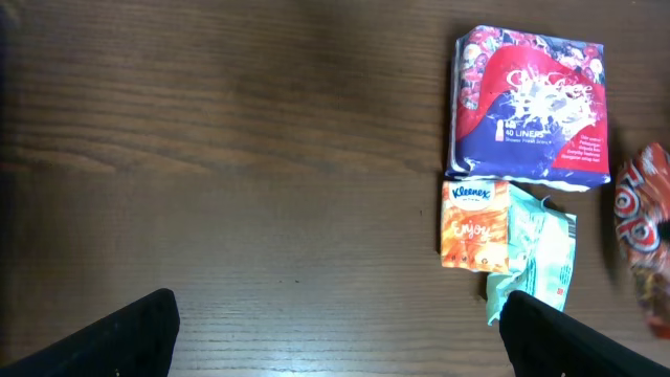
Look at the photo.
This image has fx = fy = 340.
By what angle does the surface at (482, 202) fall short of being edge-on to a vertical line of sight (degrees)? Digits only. 78
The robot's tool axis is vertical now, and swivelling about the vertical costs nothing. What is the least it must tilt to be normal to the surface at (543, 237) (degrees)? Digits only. 6
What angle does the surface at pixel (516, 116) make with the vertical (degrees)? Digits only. 85
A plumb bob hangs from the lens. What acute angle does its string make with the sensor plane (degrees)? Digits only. 80
